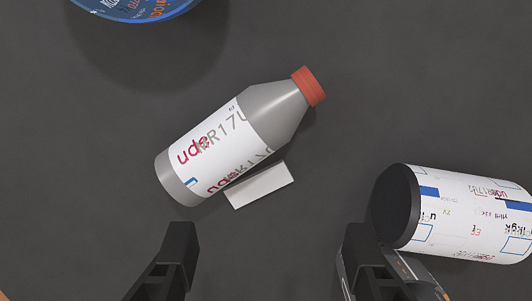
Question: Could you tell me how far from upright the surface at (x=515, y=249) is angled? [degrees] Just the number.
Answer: 83

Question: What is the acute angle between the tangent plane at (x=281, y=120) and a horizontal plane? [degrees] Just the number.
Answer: 28

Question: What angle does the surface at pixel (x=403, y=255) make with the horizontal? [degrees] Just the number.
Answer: 87

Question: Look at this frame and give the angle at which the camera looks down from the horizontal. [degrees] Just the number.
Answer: 70

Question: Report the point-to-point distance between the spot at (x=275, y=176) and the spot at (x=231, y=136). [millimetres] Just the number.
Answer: 79

